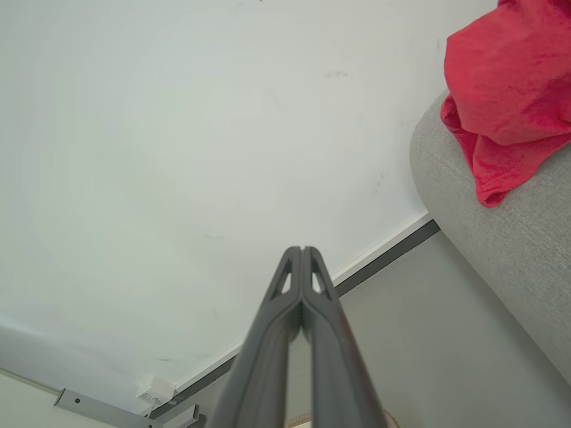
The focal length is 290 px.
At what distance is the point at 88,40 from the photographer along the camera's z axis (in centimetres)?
49.5

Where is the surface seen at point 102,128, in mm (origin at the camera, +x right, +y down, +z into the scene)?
(-342, -158, 566)

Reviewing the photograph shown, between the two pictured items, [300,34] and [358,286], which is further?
[358,286]

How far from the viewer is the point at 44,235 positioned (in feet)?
2.219

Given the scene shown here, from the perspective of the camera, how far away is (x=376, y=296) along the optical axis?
700mm

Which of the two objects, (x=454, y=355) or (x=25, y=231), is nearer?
(x=454, y=355)

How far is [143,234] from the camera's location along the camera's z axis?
26.74 inches

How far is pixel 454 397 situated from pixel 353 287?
1.207 feet

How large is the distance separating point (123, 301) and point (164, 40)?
0.636m

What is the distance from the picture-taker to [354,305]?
28.92 inches

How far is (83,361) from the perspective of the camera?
90.9 cm

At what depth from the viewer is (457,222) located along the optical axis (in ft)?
1.038

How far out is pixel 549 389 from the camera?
0.349 m

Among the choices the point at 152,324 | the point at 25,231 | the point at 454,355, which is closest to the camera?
the point at 454,355

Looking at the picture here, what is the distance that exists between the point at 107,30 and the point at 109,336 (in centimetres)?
78.3

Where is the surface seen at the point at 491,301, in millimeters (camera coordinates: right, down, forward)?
(375, 160, 489)

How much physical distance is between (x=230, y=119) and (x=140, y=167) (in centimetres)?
21.1

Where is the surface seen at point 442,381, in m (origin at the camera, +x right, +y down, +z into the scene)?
(0.274, 0.294, 0.463)

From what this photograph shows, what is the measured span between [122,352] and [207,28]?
91.2 centimetres

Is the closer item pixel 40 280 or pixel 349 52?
pixel 349 52

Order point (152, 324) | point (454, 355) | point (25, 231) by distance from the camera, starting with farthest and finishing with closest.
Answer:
point (152, 324) > point (25, 231) > point (454, 355)

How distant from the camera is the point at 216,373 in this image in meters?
0.937

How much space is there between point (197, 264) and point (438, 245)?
1.926ft
